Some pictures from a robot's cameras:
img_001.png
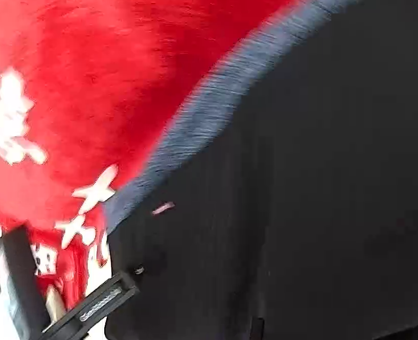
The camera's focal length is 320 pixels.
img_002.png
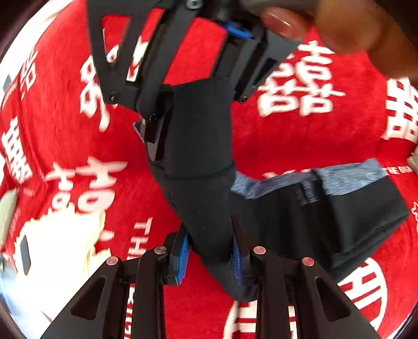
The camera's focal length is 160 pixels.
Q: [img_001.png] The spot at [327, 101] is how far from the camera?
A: 14.0 cm
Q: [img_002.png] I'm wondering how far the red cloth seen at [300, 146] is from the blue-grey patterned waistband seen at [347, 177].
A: 11.5 cm
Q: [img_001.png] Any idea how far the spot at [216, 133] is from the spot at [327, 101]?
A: 8.8 cm
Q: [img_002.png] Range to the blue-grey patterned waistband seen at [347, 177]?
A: 20.2 cm
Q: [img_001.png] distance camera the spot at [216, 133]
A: 21.3 cm
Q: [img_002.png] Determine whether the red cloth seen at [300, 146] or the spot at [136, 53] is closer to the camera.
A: the spot at [136, 53]
